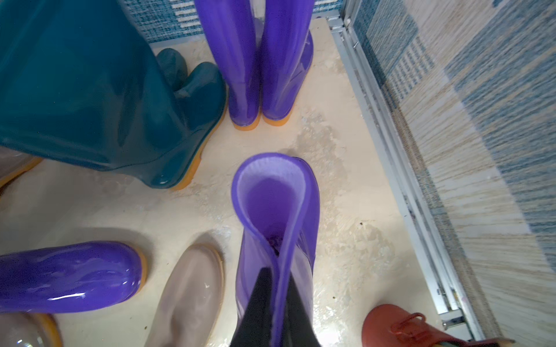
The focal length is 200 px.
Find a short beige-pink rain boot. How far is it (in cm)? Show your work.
Pixel: (188, 310)
Edge pixels: (163, 291), (219, 310)
Apparent size = √((219 - 163)² + (310 - 291)²) = 59 px
Actual size ≈ 8.6 cm
Distance from the camera = focal length × actual size / apparent size = 200 × 8.6 / 59 = 29.2 cm
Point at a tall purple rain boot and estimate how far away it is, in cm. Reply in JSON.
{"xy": [224, 16], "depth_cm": 16.0}
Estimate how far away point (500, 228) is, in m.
0.275
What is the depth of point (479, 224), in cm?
30.4
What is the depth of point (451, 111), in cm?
31.3
